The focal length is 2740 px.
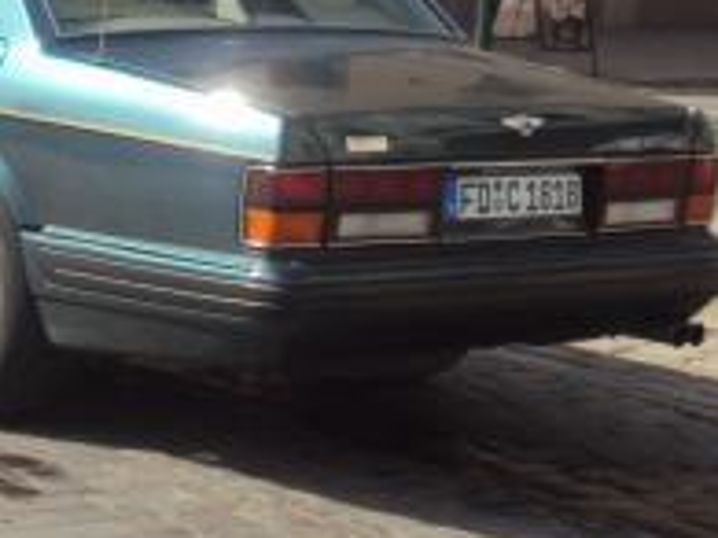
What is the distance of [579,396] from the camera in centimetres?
857

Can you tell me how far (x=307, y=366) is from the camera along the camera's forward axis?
6669 millimetres

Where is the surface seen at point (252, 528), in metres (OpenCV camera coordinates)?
(-0.25, 0.61, 6.48)

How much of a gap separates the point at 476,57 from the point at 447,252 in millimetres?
1066

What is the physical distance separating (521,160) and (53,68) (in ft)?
4.03

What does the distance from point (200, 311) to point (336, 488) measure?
672mm

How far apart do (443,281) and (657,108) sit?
3.21ft

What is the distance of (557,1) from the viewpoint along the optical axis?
21.0 metres

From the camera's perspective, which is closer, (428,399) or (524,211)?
(524,211)

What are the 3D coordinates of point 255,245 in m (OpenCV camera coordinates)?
(-0.25, -0.06, 6.56)

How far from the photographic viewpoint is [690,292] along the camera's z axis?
7372 mm

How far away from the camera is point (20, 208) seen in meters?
7.02

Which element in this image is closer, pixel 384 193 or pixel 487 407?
pixel 384 193

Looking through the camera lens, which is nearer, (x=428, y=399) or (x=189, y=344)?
(x=189, y=344)

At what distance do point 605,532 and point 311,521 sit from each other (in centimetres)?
74

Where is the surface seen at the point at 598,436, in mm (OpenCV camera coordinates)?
(689, 482, 7977)

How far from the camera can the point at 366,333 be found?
667 cm

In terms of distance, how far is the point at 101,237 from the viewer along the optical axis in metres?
6.85

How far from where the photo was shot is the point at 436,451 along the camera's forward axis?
7.54 m

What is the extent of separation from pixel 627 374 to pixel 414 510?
7.70ft

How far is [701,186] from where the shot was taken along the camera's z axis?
24.5ft
